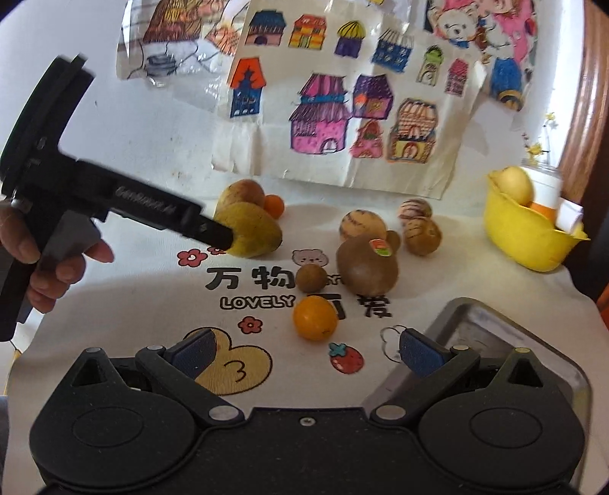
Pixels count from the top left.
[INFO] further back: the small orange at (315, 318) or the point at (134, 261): The point at (134, 261).
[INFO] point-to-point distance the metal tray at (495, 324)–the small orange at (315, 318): 194 mm.
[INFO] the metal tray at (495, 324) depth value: 244 mm.
